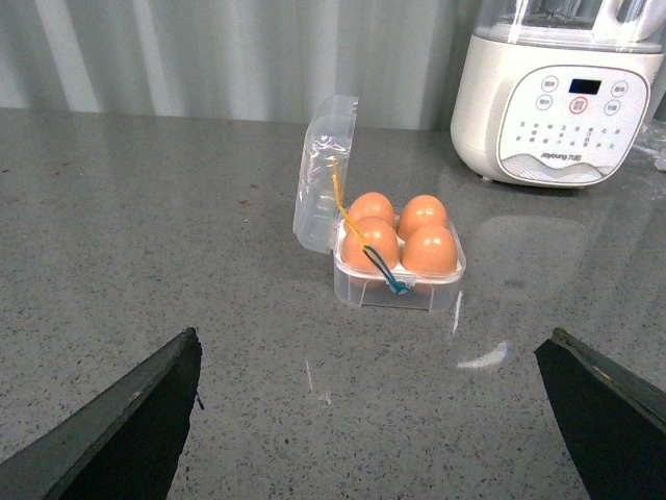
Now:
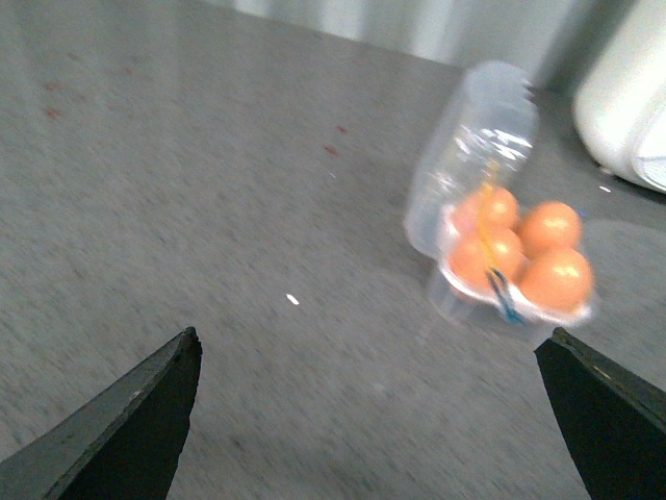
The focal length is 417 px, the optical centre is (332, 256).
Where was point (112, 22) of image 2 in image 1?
[42, 140]
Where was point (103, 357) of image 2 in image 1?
[39, 389]
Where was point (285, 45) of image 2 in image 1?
[201, 133]
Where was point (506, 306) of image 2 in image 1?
[391, 279]
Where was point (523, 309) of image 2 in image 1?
[406, 279]
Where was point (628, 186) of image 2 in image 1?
[504, 187]
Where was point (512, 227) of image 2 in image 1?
[389, 221]
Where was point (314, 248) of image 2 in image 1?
[232, 275]
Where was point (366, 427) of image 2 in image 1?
[284, 397]
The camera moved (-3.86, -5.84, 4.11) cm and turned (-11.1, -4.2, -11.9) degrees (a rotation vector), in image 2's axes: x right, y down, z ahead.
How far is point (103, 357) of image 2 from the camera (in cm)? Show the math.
In image 1: (39, 389)
Lens distortion: small
Corrected for the turn = (39, 389) rotated by (11.1, 4.2, 11.9) degrees = (78, 246)
Shift in y = 246 − 357 = -111 px
Pixels from centre = 246 − 256 = -10 px
Depth = (focal length × move down − pixels from centre × move ahead) ÷ shift = (417 × (-5.84) − (-10) × 4.11) ÷ (-111) = (-2435.28 − (-41.1)) ÷ (-111) = -2394.18 ÷ (-111) = 21.6 cm
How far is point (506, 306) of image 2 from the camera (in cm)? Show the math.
In image 1: (391, 279)
Lens distortion: small
Corrected for the turn = (391, 279) rotated by (11.1, 4.2, 11.9) degrees = (425, 213)
Shift in y = 213 − 306 = -93 px
Pixels from centre = 213 − 256 = -43 px
Depth = (focal length × move down − pixels from centre × move ahead) ÷ shift = (417 × (-5.84) − (-43) × 4.11) ÷ (-93) = (-2435.28 − (-176.73)) ÷ (-93) = -2258.55 ÷ (-93) = 24.3 cm
